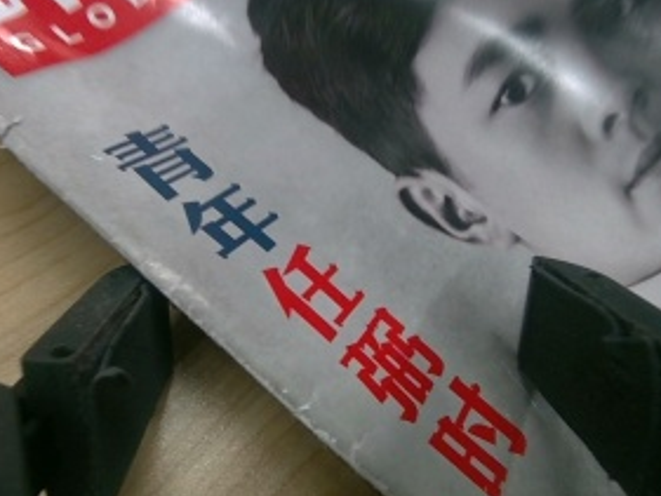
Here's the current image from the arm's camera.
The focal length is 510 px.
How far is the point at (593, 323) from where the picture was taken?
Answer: 7.6 cm.
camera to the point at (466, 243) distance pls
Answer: 10.9 cm.
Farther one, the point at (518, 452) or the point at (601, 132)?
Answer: The point at (601, 132).
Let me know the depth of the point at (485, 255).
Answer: 10.8 cm.
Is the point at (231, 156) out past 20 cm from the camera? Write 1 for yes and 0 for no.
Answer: 0
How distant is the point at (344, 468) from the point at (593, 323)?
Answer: 4.9 cm.
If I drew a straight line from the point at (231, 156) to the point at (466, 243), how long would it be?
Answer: 5.2 cm.
